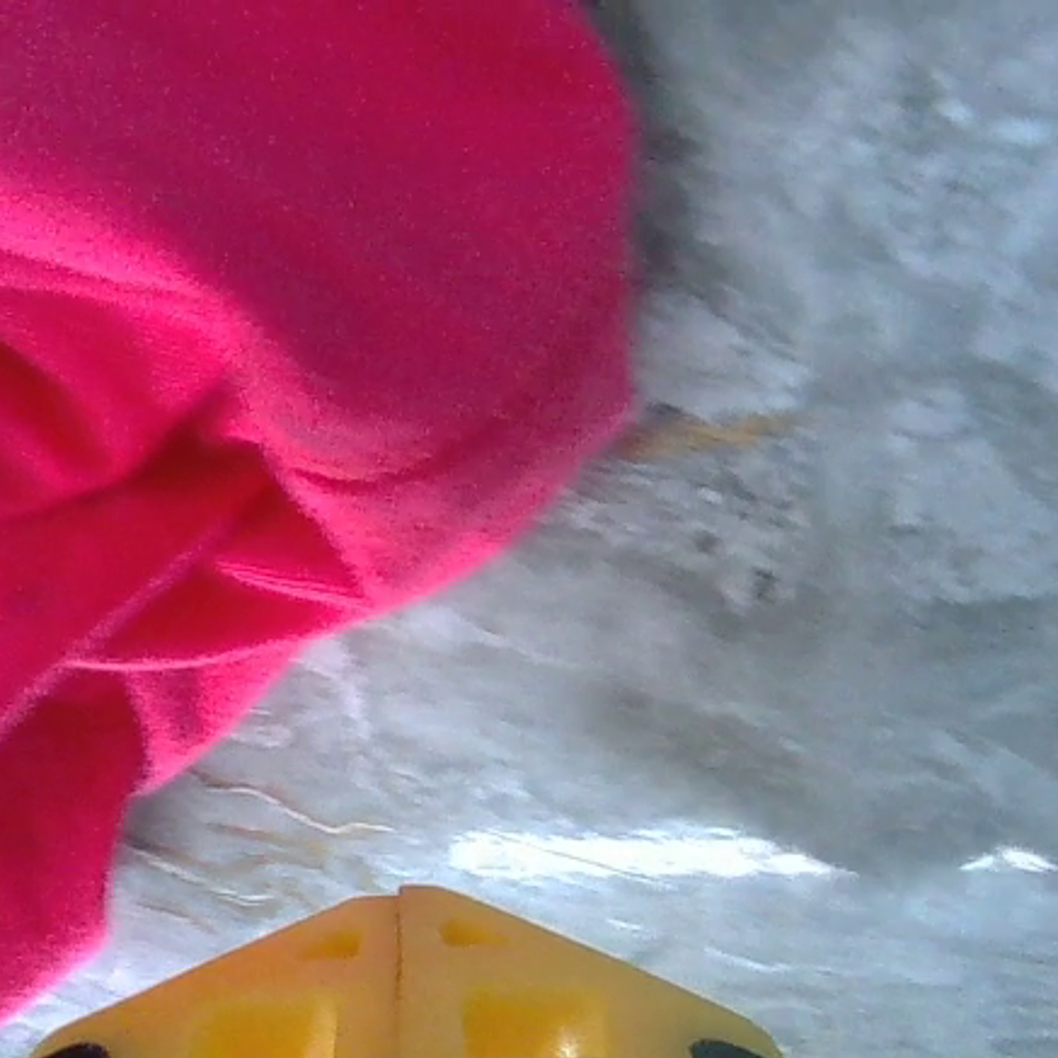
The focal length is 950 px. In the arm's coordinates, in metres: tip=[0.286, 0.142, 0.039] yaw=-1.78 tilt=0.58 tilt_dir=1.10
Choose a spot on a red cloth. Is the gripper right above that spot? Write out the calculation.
Red cloth: at (81, 352)
Spot straight below the gripper: (517, 815)
Error right in the picture: about -0.035 m
Error up in the picture: about 0.056 m
Picture right, in the arm's axes = (cos(yaw), sin(yaw)) = (cos(-1.78), sin(-1.78)) = (-0.208, -0.978)
Picture up, in the arm's axes = (-sin(yaw), cos(yaw)) = (0.978, -0.208)
Move = error right * picture right + error up * picture up = -0.035 * (-0.208, -0.978) + 0.056 * (0.978, -0.208) = (0.062, 0.023) m
Goal = tip + move = (0.286, 0.142) + (0.062, 0.023) = (0.348, 0.165) m
Length of the move = sqrt(0.062^2 + 0.023^2) = 0.066 m
Lined up (within 0.02 m)? 0.066 >= 0.02, so no
